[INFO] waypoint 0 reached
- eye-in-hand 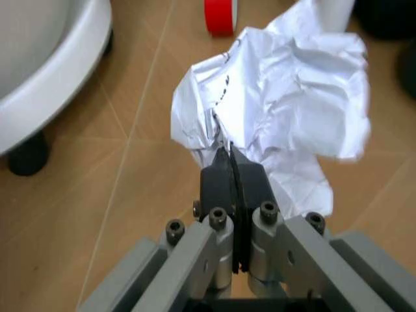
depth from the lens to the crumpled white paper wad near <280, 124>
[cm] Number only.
14.4
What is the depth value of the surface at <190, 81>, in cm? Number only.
14.4
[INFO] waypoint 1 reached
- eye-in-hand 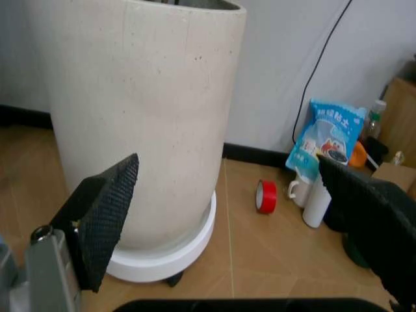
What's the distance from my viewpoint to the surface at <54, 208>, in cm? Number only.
68.4
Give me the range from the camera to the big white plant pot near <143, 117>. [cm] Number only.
32.8
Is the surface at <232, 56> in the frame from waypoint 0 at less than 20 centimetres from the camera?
Yes
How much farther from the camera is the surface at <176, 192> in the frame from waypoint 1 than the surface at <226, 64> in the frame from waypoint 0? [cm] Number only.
27.5
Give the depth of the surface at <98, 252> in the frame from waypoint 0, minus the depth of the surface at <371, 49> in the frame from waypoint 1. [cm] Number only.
-49.2
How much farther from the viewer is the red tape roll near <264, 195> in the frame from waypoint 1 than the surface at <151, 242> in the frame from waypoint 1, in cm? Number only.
28.7
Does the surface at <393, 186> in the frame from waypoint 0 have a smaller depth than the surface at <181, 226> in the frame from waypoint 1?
Yes
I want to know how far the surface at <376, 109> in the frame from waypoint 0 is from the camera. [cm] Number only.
31.1
